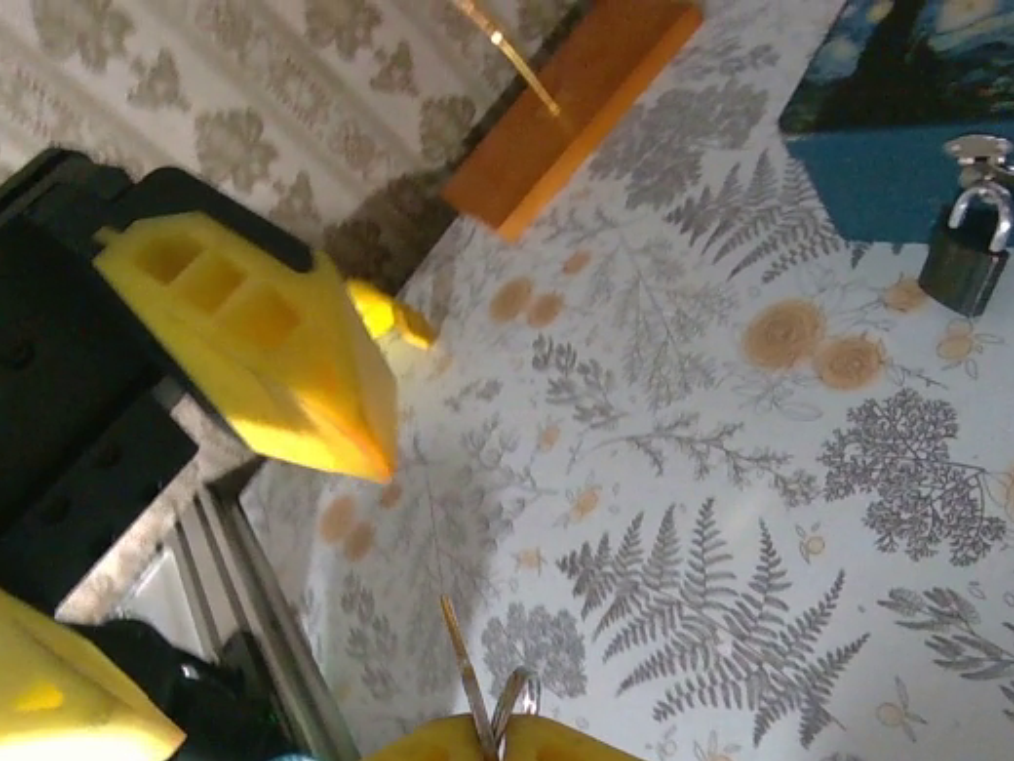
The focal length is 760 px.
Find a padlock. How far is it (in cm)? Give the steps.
Pixel: (968, 254)
Opposite edges: (944, 304), (997, 183)
Span in pixels = √((997 - 944)² + (304 - 183)²) = 132 px
True span ≈ 5.0 cm
Depth = focal length · true span / span in pixels = 760 · 5.0 / 132 = 28.8 cm
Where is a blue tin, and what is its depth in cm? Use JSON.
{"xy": [907, 77], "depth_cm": 30.4}
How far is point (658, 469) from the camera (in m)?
0.39
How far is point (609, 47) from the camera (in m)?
0.58
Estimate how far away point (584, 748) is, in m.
0.08
